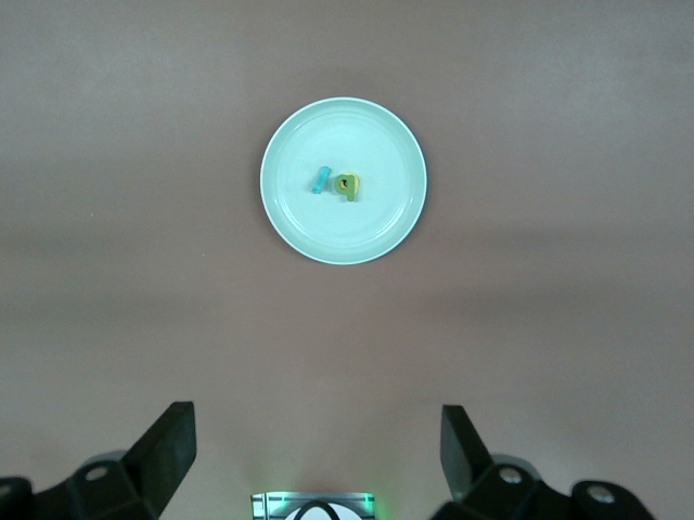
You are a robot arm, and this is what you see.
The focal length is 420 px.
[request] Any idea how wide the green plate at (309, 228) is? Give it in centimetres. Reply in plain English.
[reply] The estimated width of the green plate at (309, 228) is 20.0 centimetres.
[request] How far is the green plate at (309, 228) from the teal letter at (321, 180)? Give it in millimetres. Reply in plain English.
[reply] The actual distance between the green plate at (309, 228) and the teal letter at (321, 180) is close to 63 millimetres.
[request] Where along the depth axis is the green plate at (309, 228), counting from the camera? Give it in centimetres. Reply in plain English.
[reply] Looking through the camera, the green plate at (309, 228) is about 53.4 centimetres away.
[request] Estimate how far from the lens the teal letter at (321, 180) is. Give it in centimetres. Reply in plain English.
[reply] The teal letter at (321, 180) appears at a camera distance of 51.0 centimetres.
